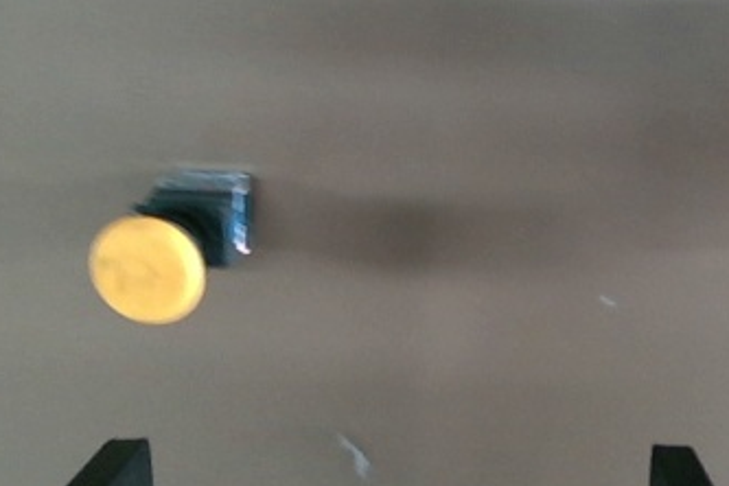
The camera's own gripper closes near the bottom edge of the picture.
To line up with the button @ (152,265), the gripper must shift left.
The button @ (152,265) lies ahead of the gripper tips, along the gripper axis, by 13.1 cm.
